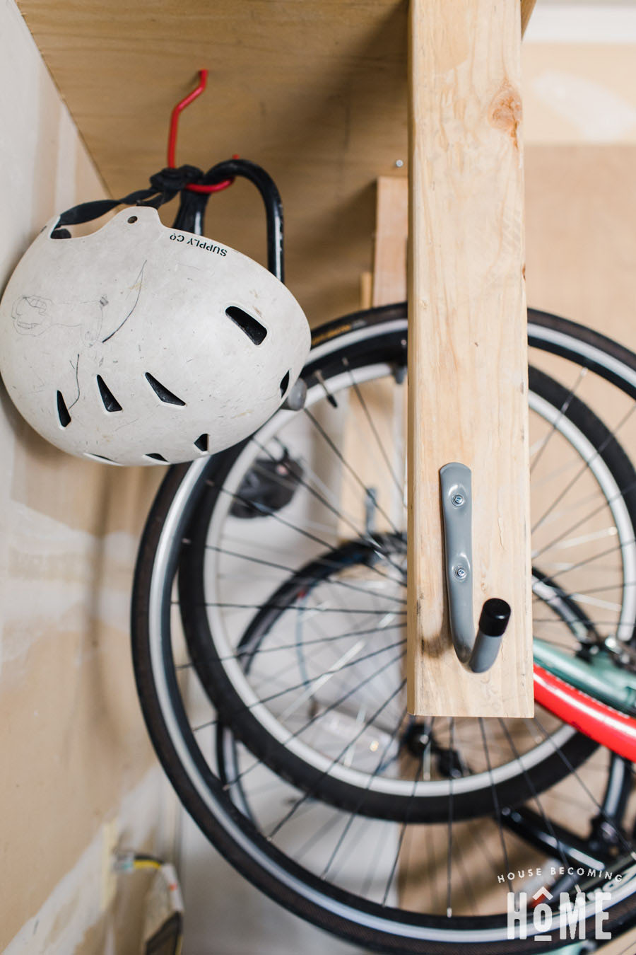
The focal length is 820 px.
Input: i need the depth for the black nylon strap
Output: 69.8 centimetres.
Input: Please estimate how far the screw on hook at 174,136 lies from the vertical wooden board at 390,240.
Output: 32.3 centimetres.
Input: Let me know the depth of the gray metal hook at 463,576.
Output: 63.1 centimetres.
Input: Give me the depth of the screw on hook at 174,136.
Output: 77.5 centimetres.
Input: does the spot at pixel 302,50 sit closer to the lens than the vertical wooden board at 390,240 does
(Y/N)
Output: Y.
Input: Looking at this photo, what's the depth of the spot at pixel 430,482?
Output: 64.4 centimetres.
